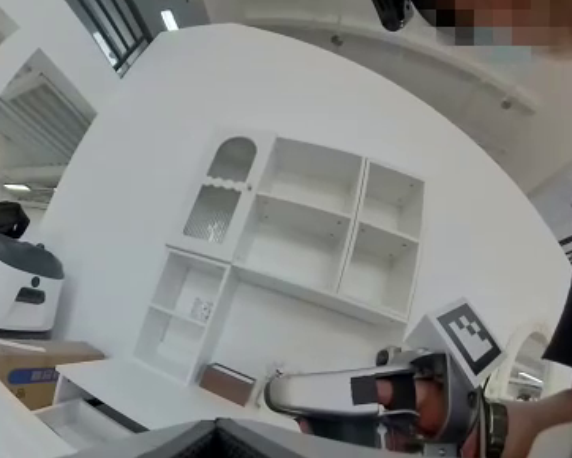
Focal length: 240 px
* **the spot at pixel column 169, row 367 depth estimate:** 78.7 centimeters
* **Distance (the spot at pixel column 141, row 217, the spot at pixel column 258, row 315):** 87.8 centimeters
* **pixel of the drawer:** column 33, row 430
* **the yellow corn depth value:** not in this picture
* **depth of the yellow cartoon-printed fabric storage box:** not in view
